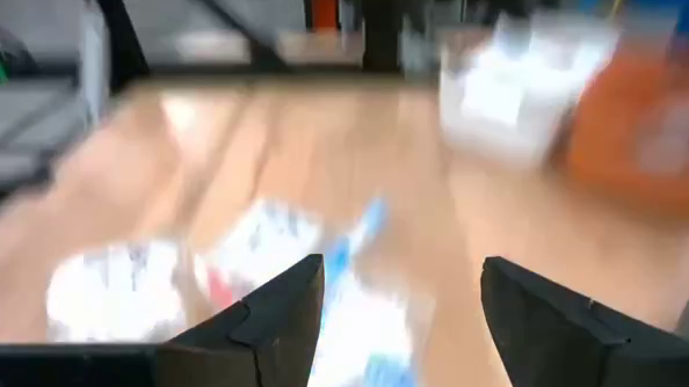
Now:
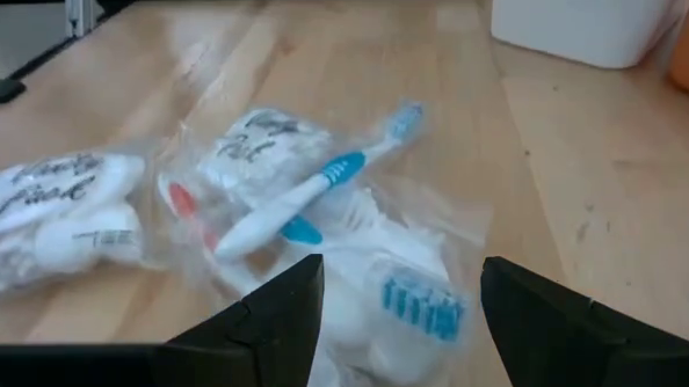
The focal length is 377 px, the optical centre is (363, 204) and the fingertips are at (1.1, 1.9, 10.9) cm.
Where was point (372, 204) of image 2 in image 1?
[354, 285]
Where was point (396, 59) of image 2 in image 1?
[366, 155]
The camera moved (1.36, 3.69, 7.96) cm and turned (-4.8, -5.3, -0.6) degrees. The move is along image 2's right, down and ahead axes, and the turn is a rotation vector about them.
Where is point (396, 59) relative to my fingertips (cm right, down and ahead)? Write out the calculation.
Match in image 1: (366, 155)
Lens distortion: small
Corrected for the turn = (366, 155) rotated by (4.8, 5.3, 0.6) degrees = (402, 122)
Shift in y = 122 − 59 = 63 px
Pixels from centre = 122 − 204 = -82 px
Depth = (focal length × move down − pixels from centre × move ahead) / shift = (377 × 3.69 − (-82) × 7.96) / 63 = (1391.13 − (-652.72)) / 63 = 2043.85 / 63 = 32.4 cm
Right of the camera = (x − centre x) × depth / focal length = (396 − 363) × 32.4 / 377 = 2.8 cm
Down from the camera = (y − centre y) × depth / focal length = (59 − 204) × 32.4 / 377 = -12.5 cm
From the fingertips = (right, down, depth) − fingertips = (2.8, -12.5, 32.4) − (1.1, 1.9, 10.9) = (1.7, -14.4, 21.5) cm
Between the fingers? no
